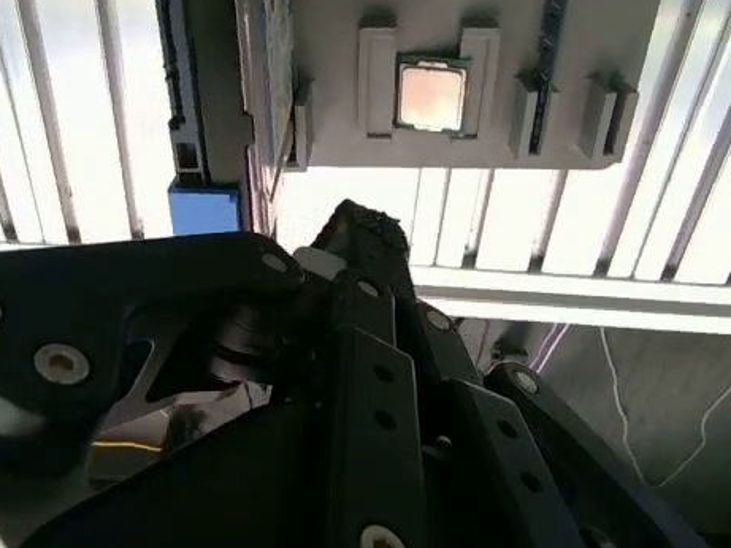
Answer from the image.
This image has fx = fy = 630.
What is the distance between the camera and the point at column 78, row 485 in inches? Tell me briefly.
It's roughly 2.8 inches from the lens.
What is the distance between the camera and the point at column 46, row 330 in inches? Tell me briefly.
It's roughly 2.9 inches from the lens.
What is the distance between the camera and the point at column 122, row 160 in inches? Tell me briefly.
It's roughly 13.6 inches from the lens.
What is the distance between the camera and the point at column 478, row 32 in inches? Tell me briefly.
It's roughly 11.5 inches from the lens.
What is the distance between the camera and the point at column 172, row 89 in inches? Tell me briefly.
It's roughly 6.6 inches from the lens.
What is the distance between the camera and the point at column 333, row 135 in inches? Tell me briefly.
It's roughly 12.9 inches from the lens.
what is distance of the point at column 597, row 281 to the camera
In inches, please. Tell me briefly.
15.4 inches, roughly.
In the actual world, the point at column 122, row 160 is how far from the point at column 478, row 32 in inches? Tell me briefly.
Around 7.9 inches, point to point.
